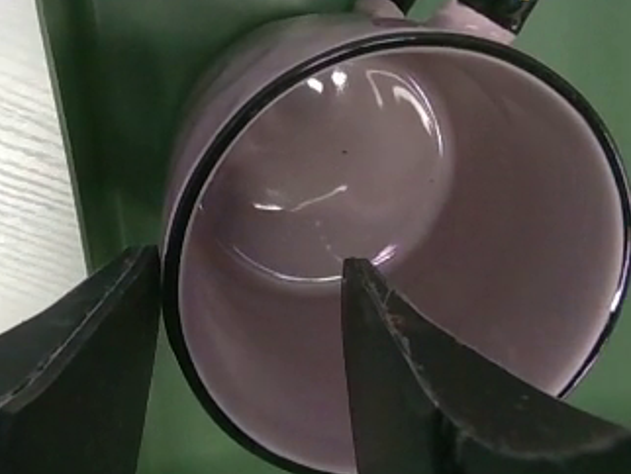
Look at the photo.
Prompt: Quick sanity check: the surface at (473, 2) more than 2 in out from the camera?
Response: Yes

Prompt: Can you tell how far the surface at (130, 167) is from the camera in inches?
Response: 8.3 in

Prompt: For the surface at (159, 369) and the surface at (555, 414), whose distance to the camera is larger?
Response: The surface at (159, 369)

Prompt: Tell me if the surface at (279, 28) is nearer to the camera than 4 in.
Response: No

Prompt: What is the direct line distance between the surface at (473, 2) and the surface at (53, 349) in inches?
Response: 3.6 in

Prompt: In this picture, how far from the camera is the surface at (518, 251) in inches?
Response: 6.8 in

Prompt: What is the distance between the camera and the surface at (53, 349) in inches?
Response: 3.7 in

